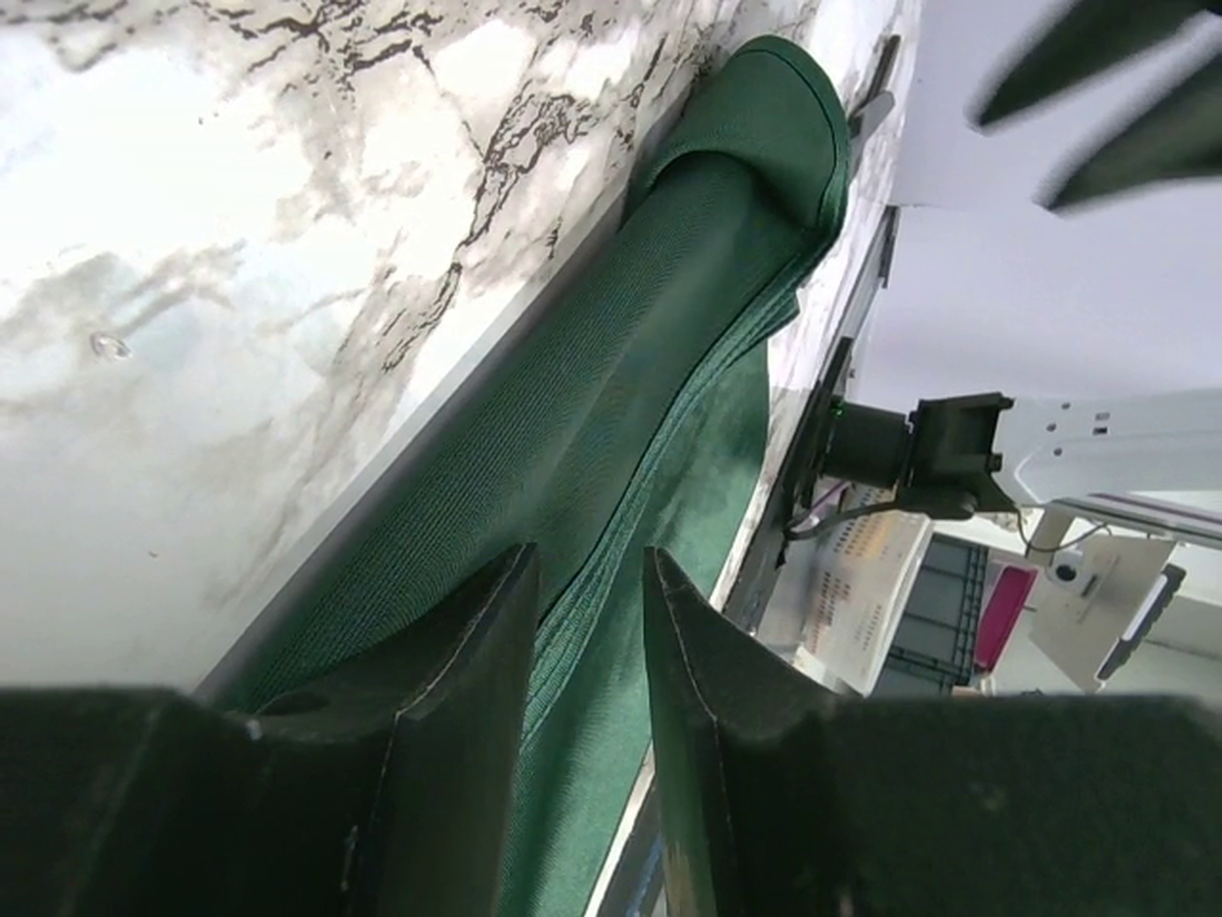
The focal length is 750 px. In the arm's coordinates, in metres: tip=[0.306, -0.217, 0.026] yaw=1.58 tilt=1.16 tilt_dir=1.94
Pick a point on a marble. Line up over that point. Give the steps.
Marble: at (281, 209)
Where the gripper would land: (549, 551)
Error right in the image: about -0.044 m
Error up in the image: about 0.075 m
Image right, in the arm's axes = (cos(yaw), sin(yaw)) = (cos(1.58), sin(1.58)) = (-0.009, 1.000)
Image up, in the arm's axes = (-sin(yaw), cos(yaw)) = (-1.000, -0.009)
Move = error right * image right + error up * image up = -0.044 * (-0.009, 1.000) + 0.075 * (-1.000, -0.009) = (-0.075, -0.045) m
Goal = tip + move = (0.306, -0.217) + (-0.075, -0.045) = (0.231, -0.262) m
Distance to move = sqrt((-0.075)^2 + (-0.045)^2) = 0.087 m
Lined up already (within 0.02 m)? 0.087 >= 0.02, so no
